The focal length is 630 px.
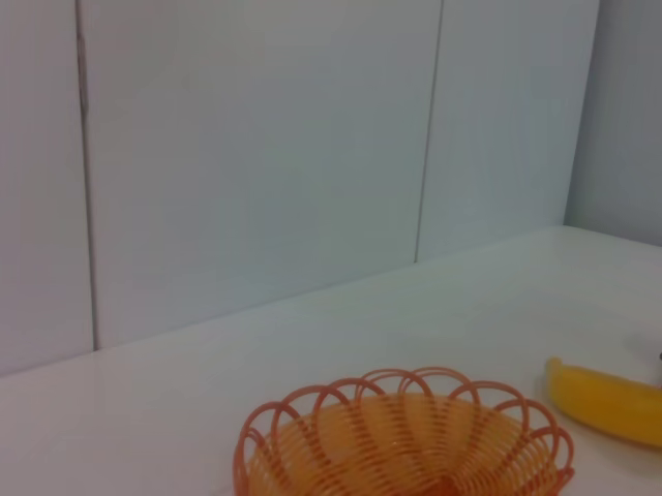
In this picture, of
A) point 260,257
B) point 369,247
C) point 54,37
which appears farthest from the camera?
point 369,247

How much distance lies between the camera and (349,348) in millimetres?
513

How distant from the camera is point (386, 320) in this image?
574 millimetres

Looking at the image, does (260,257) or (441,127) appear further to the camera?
(441,127)

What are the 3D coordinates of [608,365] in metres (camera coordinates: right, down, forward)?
(0.227, 0.092, 0.508)

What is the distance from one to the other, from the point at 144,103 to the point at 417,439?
29.6 cm

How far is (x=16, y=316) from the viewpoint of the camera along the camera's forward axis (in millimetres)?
438

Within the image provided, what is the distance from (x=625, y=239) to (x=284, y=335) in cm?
59.7

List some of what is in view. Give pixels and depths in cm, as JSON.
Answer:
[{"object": "pale panelled wall", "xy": [260, 155], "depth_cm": 53.8}]

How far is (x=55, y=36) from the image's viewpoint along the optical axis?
1.321 ft

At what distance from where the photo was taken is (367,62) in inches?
23.45

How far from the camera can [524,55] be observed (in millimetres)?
778

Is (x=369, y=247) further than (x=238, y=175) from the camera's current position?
Yes

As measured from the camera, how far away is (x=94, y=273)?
1.530 ft

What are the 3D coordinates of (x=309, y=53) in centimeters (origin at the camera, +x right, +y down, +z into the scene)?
(-1.2, -17.1, 54.5)

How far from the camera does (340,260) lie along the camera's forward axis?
651 mm

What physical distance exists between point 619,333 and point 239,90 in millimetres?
396

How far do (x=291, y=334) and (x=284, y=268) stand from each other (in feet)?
0.275
